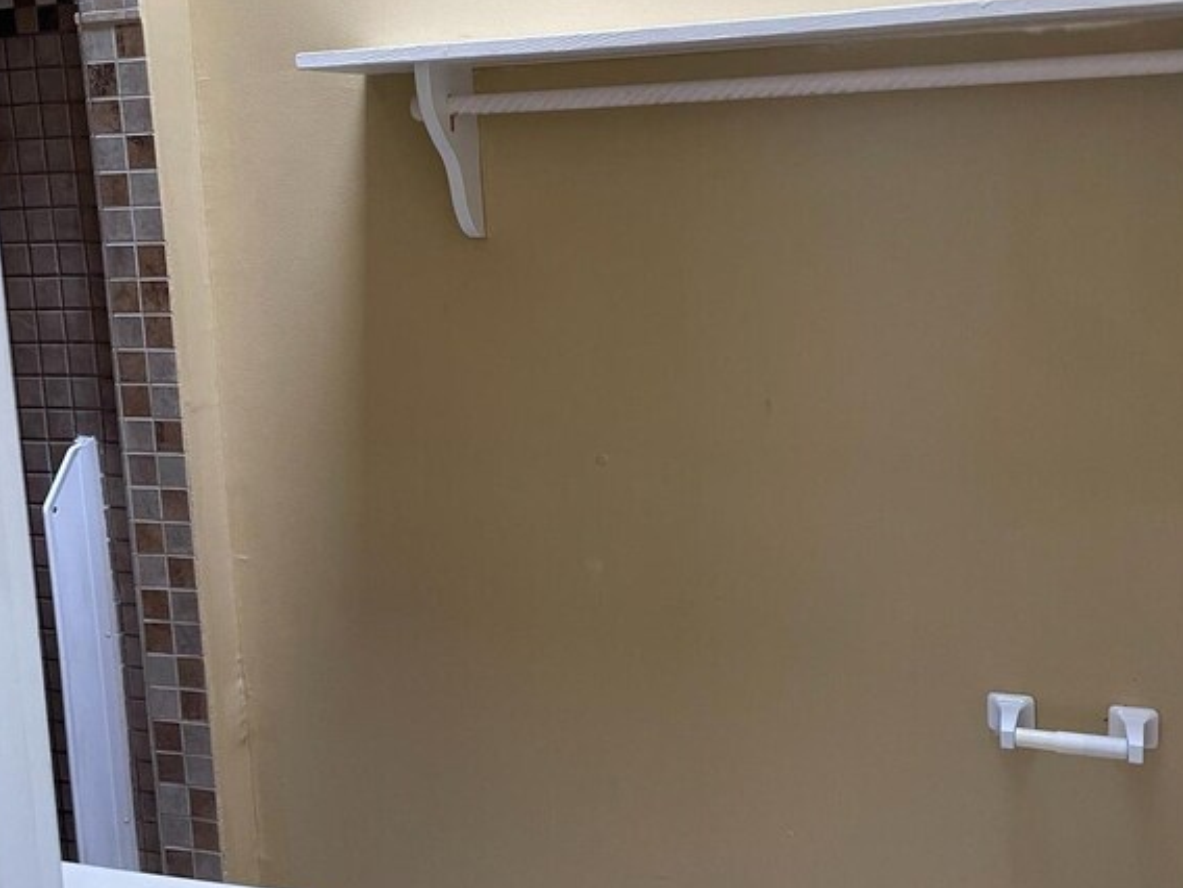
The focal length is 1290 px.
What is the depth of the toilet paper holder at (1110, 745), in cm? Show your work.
Edge pixels: (985, 719), (1158, 738)
Real span ≈ 20.7 cm
Span in pixels = √((1158 - 985)² + (738 - 719)²) = 174 px
Distance from the camera = focal length × real span / span in pixels = 1290 × 20.7 / 174 = 153.5 cm
